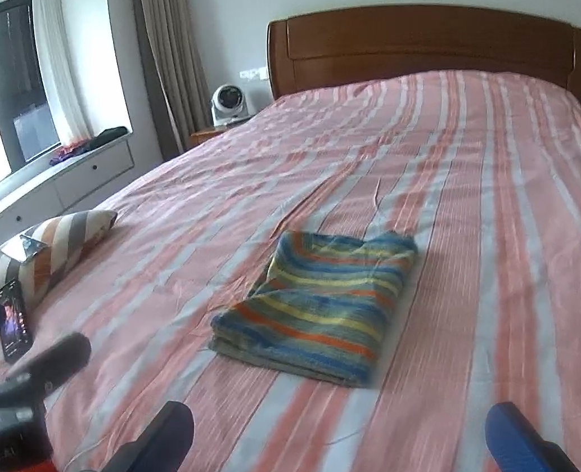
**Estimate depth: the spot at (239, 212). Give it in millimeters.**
705 mm

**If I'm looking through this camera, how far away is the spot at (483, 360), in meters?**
0.301 m

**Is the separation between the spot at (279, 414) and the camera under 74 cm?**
yes

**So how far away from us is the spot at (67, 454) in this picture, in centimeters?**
27.9 cm

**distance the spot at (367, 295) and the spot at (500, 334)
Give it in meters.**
0.163 m

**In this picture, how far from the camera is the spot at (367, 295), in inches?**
15.2 in

